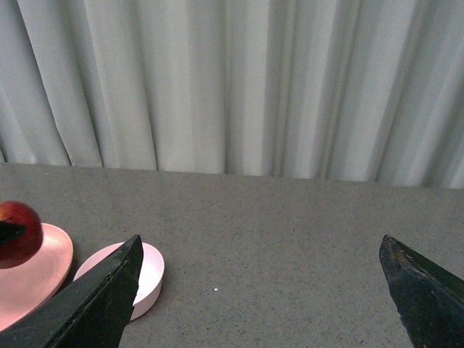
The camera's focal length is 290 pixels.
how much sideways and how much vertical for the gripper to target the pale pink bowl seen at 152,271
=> I'd say 0.13 m left and 0.27 m down.
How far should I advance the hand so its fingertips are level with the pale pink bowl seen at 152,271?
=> Approximately 0.23 m.
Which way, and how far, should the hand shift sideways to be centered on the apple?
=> Roughly 0.25 m left.
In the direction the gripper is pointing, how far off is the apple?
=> The apple is 0.18 m ahead.
